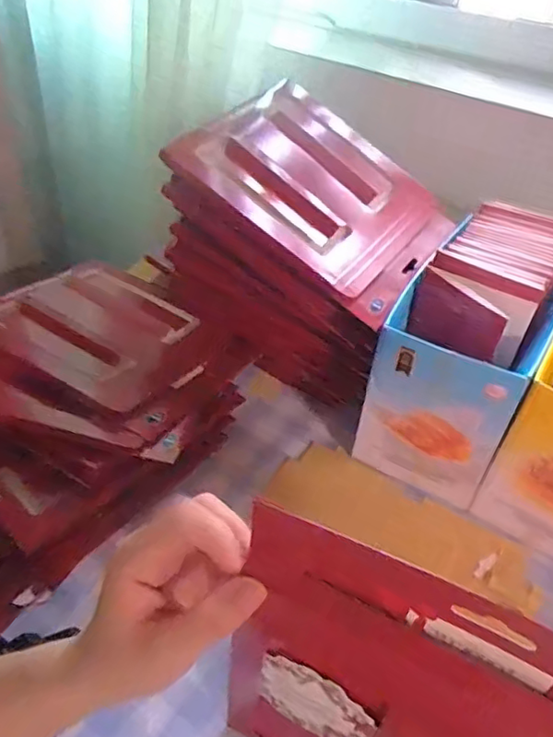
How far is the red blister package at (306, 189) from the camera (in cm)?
53.8
